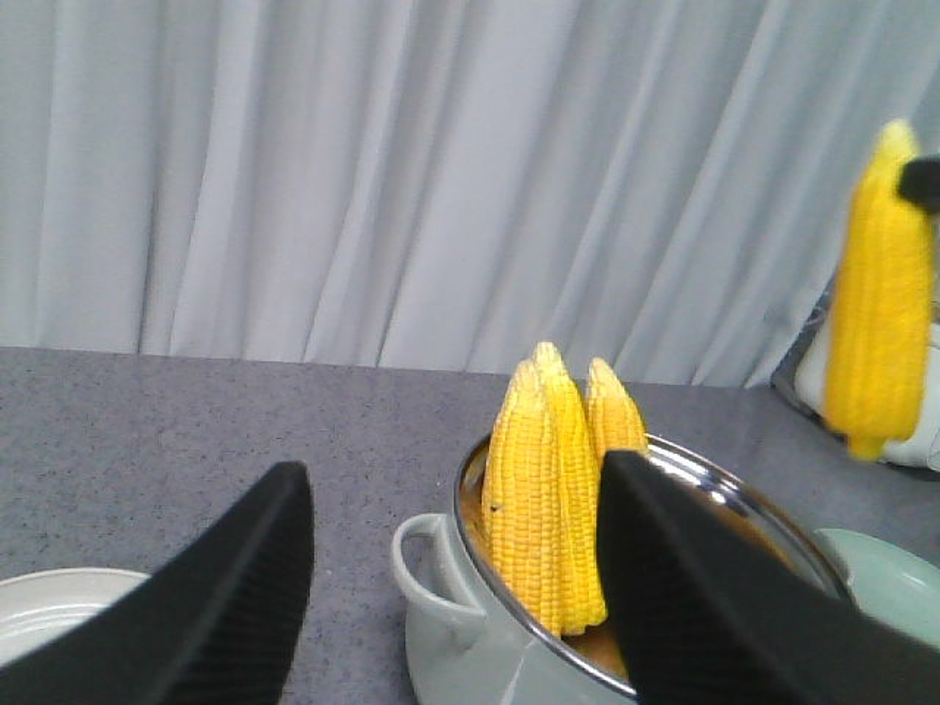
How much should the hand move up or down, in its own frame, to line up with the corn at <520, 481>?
Down: 16.7 centimetres
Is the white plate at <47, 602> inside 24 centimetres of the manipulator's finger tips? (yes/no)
No
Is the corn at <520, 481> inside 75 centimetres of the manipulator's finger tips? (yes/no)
Yes
